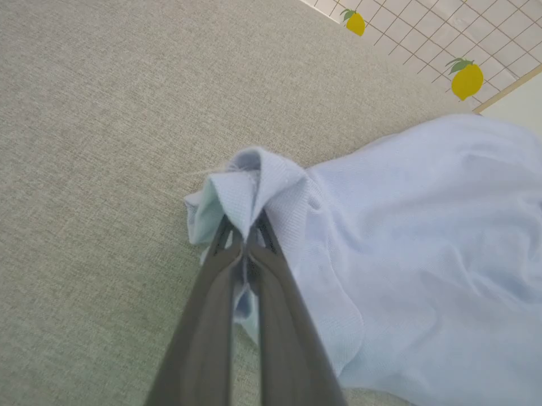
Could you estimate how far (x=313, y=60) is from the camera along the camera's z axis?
253 mm

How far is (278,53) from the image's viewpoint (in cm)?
23.7

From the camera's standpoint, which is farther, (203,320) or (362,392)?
(362,392)

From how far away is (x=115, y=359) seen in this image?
0.393ft

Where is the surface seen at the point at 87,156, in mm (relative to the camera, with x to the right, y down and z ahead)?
(-103, -26, 142)

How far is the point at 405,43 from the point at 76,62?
0.83 m

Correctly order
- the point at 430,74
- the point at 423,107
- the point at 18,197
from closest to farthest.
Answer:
the point at 18,197
the point at 423,107
the point at 430,74

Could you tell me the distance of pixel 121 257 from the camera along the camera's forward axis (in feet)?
0.43

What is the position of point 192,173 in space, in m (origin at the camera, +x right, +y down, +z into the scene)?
(-0.048, -0.018, 0.162)

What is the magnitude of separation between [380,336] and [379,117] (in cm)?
18.0

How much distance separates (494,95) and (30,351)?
1034mm

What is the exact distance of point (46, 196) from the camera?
12.7 cm

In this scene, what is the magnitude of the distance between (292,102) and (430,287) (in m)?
0.16

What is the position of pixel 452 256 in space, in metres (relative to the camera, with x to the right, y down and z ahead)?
(0.128, 0.038, 0.212)

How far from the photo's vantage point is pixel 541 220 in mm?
255

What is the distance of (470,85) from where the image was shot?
783mm

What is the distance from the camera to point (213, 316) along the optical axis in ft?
0.20

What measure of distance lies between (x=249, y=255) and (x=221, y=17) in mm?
235

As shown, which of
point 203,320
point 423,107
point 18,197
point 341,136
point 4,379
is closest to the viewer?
point 203,320

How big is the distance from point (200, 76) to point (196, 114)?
35 millimetres

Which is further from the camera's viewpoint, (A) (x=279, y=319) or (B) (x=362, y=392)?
(B) (x=362, y=392)

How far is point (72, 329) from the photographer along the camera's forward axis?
0.382ft
